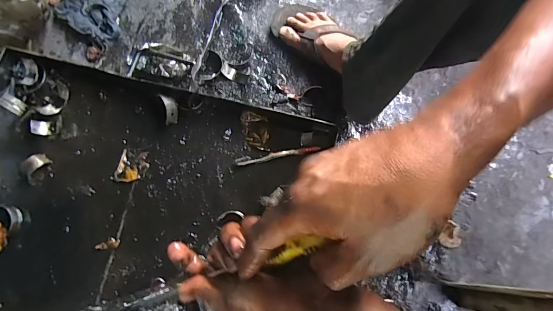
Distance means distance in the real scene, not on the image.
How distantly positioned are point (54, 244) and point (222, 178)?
34.0 centimetres

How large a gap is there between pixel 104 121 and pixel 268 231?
2.008 feet

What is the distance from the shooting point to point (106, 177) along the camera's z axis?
0.669 m

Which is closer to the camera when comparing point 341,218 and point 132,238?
point 341,218

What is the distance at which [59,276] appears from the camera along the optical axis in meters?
0.630

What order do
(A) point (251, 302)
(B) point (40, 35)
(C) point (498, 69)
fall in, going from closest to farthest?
1. (C) point (498, 69)
2. (A) point (251, 302)
3. (B) point (40, 35)

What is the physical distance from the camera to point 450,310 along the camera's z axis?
25.49 inches

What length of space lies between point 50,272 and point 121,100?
356 mm

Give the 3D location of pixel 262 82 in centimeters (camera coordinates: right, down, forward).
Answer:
(-2.9, -15.6, 72.9)

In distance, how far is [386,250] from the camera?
174 mm

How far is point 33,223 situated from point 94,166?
0.153 metres

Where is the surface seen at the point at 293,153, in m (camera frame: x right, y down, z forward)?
(0.035, -0.004, 0.681)

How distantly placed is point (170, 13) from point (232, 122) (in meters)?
0.298

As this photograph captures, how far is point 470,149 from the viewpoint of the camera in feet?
0.515

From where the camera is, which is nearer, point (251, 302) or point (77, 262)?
point (251, 302)

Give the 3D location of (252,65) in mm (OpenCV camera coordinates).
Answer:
(-52, -195, 736)

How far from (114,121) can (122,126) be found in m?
0.022

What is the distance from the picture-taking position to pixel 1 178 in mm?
665

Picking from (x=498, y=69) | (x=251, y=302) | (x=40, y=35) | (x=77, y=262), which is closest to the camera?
(x=498, y=69)

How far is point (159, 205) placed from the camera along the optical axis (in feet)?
2.174

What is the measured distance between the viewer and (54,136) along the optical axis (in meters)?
0.685

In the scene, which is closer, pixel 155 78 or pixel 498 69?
pixel 498 69

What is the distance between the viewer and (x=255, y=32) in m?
0.756
